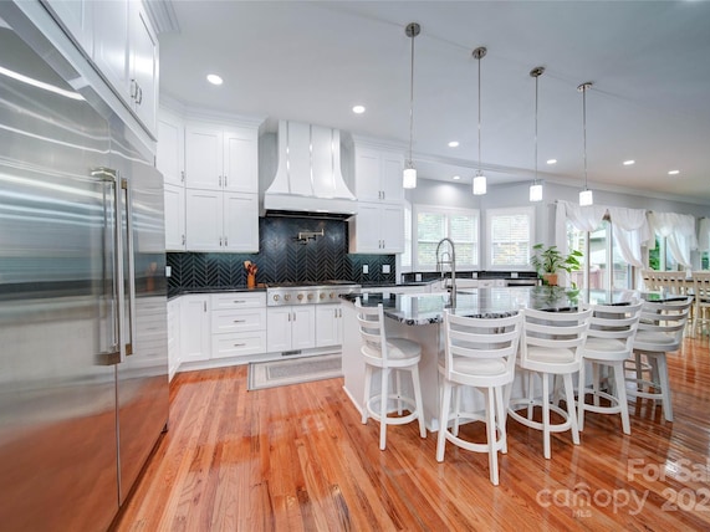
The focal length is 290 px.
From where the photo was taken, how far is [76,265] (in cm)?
105

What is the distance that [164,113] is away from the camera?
9.96 ft

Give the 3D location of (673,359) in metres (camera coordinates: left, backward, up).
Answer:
(-3.71, -3.38, -1.09)

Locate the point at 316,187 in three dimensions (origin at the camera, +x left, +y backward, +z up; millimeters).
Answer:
(486, -3748, 1007)

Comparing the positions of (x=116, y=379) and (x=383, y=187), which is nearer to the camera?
(x=116, y=379)

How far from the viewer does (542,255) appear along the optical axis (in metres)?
5.41

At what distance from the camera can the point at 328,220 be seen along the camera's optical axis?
14.1ft

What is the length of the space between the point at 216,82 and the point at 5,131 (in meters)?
2.50

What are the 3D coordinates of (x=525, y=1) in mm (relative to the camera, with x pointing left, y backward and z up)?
(-1096, -1873, 1697)

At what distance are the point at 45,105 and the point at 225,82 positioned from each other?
2.30 metres

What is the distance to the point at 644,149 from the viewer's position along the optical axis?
4.43 meters

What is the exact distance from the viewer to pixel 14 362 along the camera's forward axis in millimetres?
800

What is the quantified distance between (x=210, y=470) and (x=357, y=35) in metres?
3.04

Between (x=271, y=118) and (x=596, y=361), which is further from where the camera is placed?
(x=271, y=118)

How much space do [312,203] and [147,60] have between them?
2017mm

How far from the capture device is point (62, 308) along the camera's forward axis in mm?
976

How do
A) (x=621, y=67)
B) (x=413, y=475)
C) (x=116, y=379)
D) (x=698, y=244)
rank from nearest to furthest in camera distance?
(x=116, y=379) → (x=413, y=475) → (x=621, y=67) → (x=698, y=244)

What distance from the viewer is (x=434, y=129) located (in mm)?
3769

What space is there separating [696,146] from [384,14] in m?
5.37

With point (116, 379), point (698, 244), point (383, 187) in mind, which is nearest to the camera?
point (116, 379)

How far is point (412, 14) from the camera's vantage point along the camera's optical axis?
1995mm

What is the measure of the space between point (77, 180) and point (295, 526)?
5.44 ft

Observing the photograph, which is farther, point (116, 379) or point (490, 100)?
point (490, 100)
